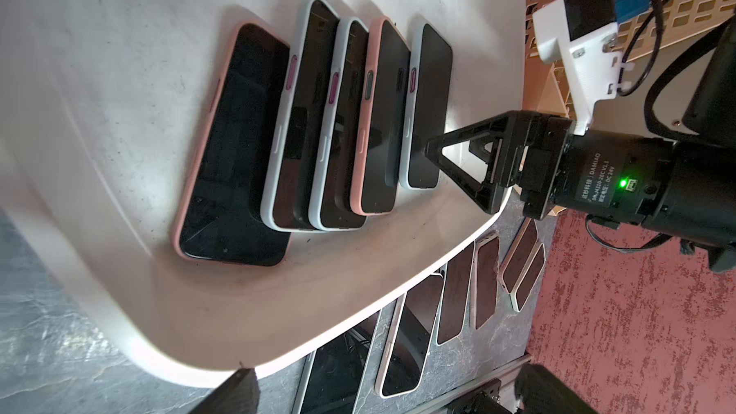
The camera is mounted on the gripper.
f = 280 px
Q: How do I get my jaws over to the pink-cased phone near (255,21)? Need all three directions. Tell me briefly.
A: Looks like 90 mm left, 118 mm up and 158 mm forward.
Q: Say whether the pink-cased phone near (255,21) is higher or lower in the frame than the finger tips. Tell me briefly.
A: The pink-cased phone near (255,21) is higher in the frame.
